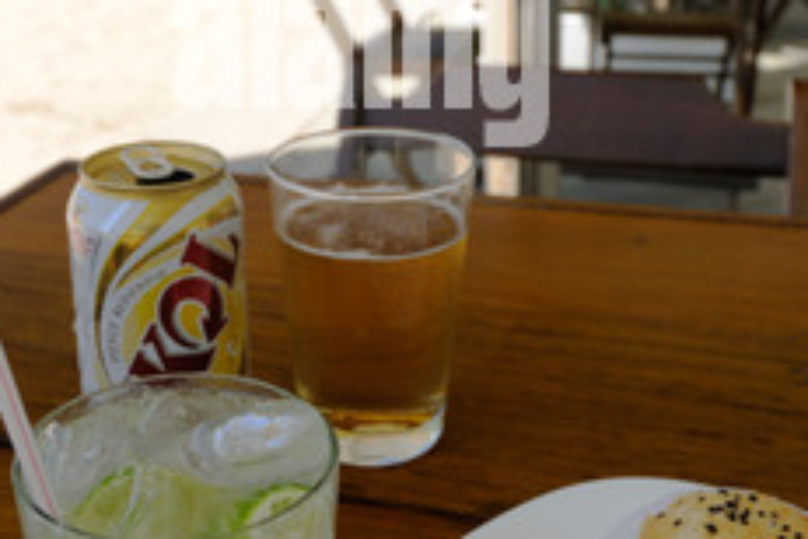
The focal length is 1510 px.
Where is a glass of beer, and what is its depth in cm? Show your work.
Location: (372, 281)
Opposite edges: (369, 131), (379, 463)
Size in the image = sqrt((379 - 369)^2 + (463 - 131)^2) = 332 px
Physical size: about 12.6 cm
Distance = focal length * physical size / size in the image = 1510 * 12.6 / 332 = 57.3 cm
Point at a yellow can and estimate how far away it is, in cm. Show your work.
Location: (155, 264)
Opposite edges: (155, 141), (159, 372)
Size in the image = sqrt((159 - 155)^2 + (372 - 141)^2) = 231 px
Physical size: about 8.3 cm
Distance = focal length * physical size / size in the image = 1510 * 8.3 / 231 = 54.3 cm
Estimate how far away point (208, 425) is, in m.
0.460
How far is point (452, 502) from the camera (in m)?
0.540
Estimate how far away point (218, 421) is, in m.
0.461
